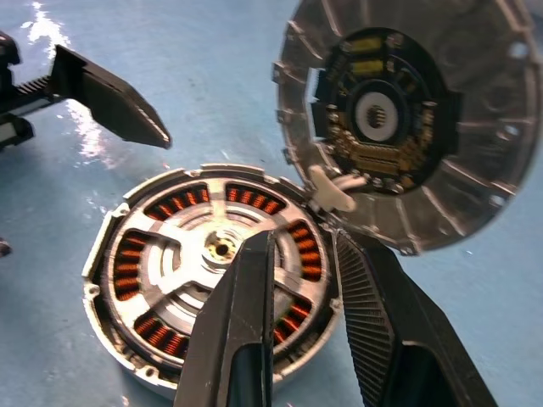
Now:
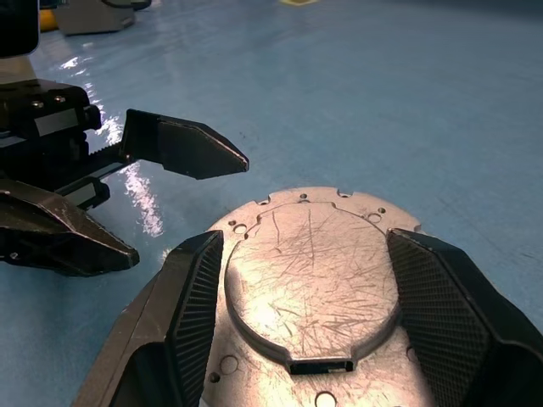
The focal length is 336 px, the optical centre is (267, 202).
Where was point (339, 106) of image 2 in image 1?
hidden
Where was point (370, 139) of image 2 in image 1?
hidden
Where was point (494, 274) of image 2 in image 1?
hidden
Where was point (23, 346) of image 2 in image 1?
out of view
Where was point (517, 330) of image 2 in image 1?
on the gripper
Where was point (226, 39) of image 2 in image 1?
out of view
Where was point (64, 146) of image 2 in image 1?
out of view
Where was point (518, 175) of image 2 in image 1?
hidden
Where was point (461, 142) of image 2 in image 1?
hidden
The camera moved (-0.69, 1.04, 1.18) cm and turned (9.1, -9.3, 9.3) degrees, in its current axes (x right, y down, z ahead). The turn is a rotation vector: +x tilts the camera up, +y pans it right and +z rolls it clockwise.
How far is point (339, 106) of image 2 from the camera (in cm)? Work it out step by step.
In image 1: hidden, so can't triangulate
Depth ~ 29.6 cm
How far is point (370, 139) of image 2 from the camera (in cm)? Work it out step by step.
In image 1: hidden, so can't triangulate
Depth ~ 25.2 cm
